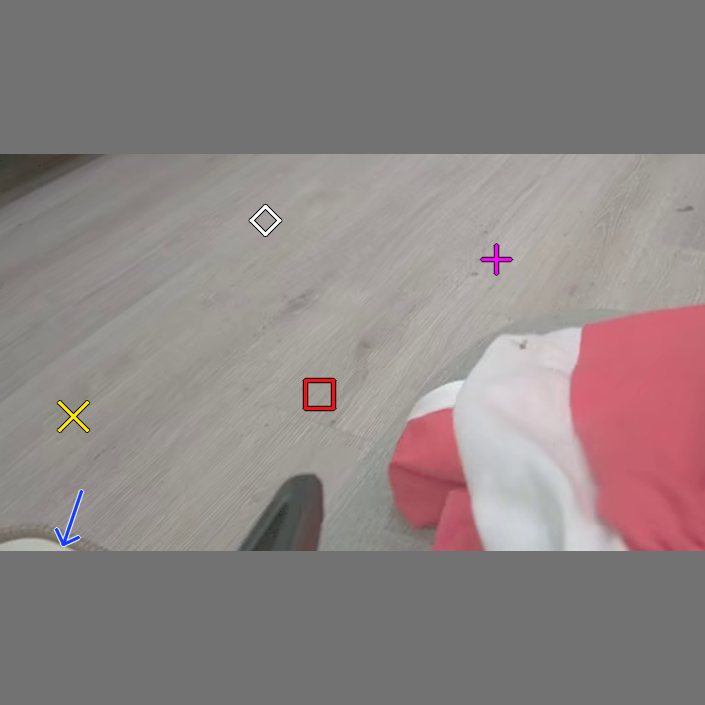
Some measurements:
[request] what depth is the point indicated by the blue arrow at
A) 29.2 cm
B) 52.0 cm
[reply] B)
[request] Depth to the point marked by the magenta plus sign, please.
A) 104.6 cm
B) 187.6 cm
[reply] A)
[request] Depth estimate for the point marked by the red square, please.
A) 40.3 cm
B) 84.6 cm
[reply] B)
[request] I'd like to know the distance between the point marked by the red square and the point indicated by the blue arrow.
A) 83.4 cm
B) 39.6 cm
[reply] B)
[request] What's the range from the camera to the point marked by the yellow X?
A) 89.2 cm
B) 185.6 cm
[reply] A)
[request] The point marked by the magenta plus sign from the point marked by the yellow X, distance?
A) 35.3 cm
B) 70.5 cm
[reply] B)
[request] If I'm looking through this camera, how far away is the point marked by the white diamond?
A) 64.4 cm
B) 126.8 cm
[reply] B)
